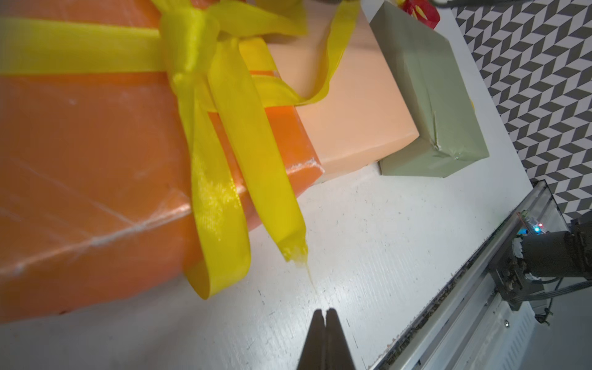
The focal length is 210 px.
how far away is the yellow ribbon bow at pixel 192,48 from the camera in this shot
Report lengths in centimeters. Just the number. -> 8.5
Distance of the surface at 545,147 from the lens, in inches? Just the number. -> 19.9
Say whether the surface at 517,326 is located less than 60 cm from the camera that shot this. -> Yes
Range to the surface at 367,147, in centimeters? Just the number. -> 16.4
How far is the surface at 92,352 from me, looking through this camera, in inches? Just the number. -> 4.4
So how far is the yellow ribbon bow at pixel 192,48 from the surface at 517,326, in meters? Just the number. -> 0.477
